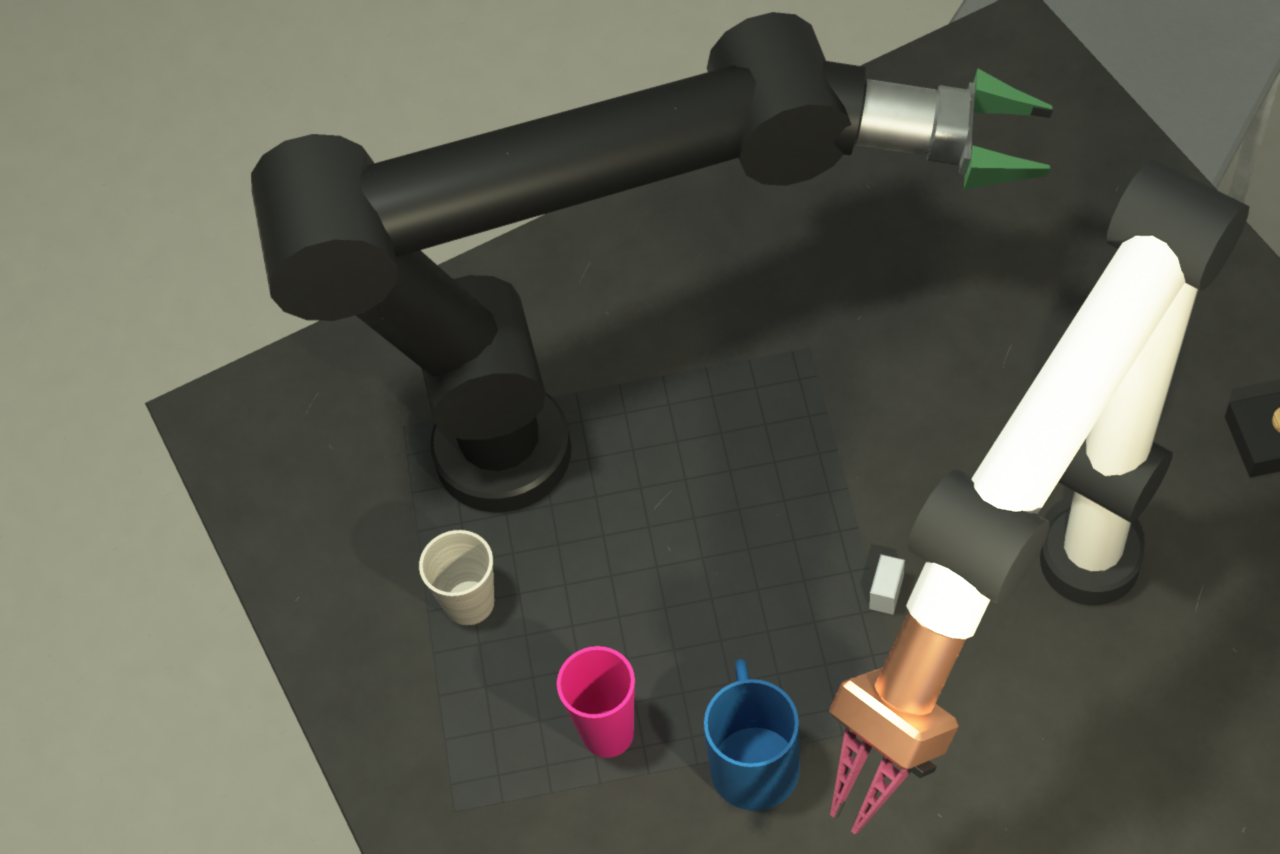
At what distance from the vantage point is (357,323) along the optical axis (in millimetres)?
2065

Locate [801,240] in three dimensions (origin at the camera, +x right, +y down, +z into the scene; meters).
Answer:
(0.168, -0.194, 2.075)

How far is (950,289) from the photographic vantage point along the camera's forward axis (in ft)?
6.652

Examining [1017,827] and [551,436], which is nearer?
[1017,827]

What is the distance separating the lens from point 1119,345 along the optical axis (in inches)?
55.54

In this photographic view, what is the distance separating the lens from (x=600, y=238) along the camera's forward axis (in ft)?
6.883

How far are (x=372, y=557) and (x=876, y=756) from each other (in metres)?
0.518

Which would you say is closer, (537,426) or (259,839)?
(537,426)

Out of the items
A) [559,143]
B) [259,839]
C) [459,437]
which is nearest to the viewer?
[559,143]

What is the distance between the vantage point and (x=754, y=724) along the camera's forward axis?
1.781m

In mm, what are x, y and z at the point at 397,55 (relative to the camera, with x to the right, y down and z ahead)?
(-425, -651, 3493)

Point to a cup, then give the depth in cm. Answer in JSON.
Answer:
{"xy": [599, 693], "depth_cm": 178.1}

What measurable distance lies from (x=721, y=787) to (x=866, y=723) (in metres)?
0.301

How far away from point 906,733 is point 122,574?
181.5cm

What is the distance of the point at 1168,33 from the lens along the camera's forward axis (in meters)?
2.774

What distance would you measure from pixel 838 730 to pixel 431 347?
0.498 meters

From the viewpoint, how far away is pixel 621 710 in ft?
5.568

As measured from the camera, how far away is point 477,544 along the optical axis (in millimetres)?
1834
